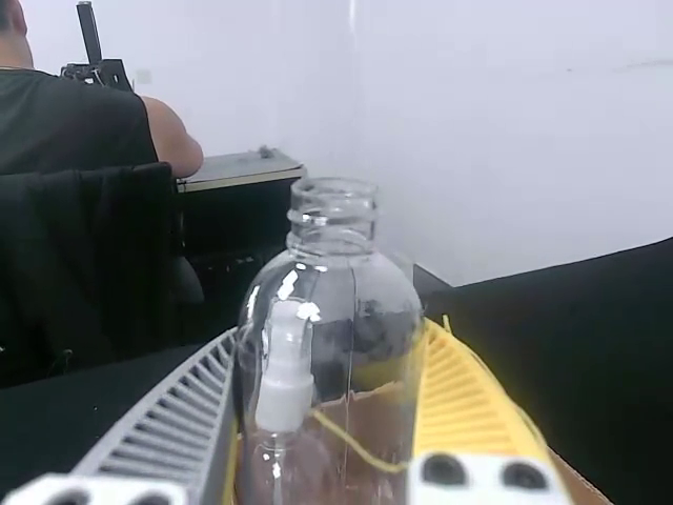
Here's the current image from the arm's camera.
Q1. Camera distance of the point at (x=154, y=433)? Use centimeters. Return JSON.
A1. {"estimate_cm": 8.8}

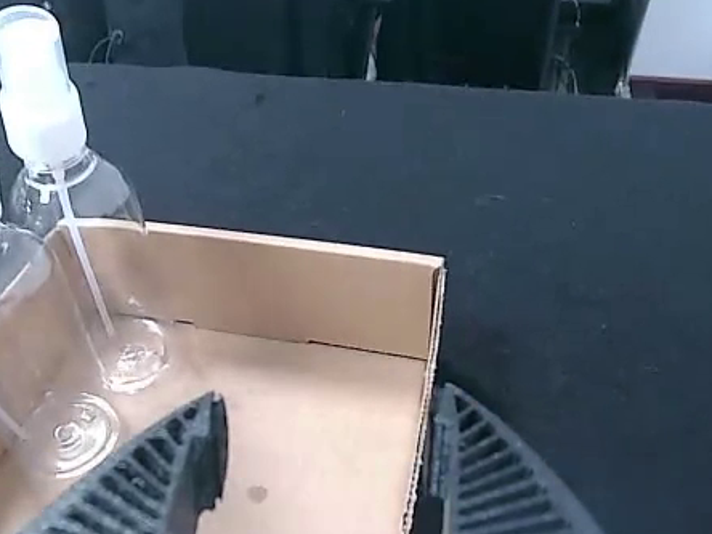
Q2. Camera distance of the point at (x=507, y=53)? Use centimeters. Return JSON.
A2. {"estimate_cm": 173.0}

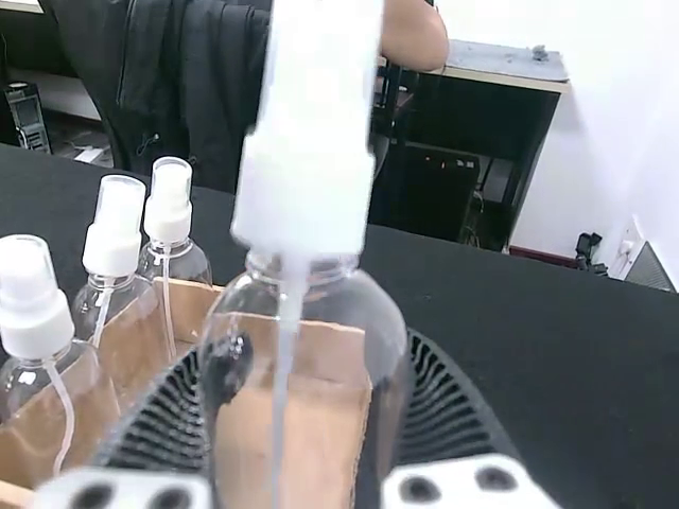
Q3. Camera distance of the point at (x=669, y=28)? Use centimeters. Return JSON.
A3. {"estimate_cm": 137.9}

